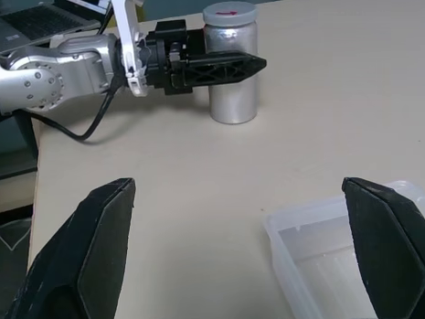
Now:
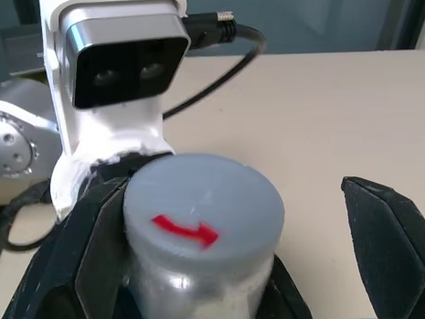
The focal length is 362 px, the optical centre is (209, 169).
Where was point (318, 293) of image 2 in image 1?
[318, 159]
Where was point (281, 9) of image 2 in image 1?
out of view
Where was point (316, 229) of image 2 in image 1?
[304, 121]
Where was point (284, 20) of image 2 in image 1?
out of view
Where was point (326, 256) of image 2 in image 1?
[317, 136]
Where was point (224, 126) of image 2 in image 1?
hidden
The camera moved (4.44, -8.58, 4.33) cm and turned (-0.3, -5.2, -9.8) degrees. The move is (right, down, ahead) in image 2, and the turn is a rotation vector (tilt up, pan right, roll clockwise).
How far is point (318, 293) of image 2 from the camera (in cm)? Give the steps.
In image 1: (318, 159)
Lens distortion: small
With the camera's turn undone = (318, 159) rotated by (0.3, 5.2, 9.8) degrees = (355, 179)
Parallax in y = 179 - 293 = -114 px
Pixels from centre = 179 - 169 = 10 px
Depth = (focal length * move down - pixels from centre * move ahead) / parallax = (362 * (-8.58) - 10 * 4.33) / (-114) = (-3105.96 - 43.3) / (-114) = -3149.26 / (-114) = 27.6 cm
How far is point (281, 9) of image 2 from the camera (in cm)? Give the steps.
In image 1: out of view, so can't triangulate
Depth by eye ≈ 111.6 cm
